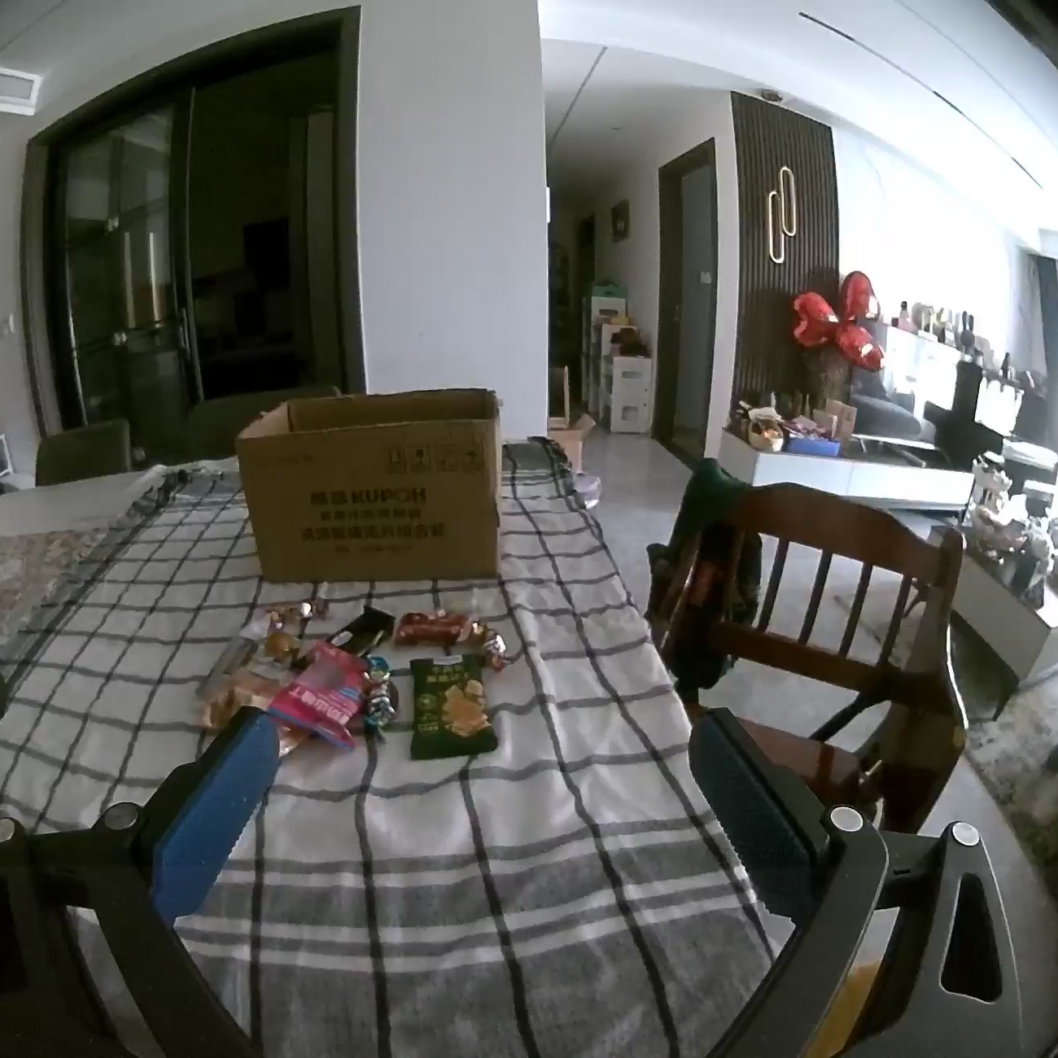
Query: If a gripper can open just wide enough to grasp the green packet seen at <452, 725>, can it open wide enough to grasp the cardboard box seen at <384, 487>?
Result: no
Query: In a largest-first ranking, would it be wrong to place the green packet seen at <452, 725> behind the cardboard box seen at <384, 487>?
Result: no
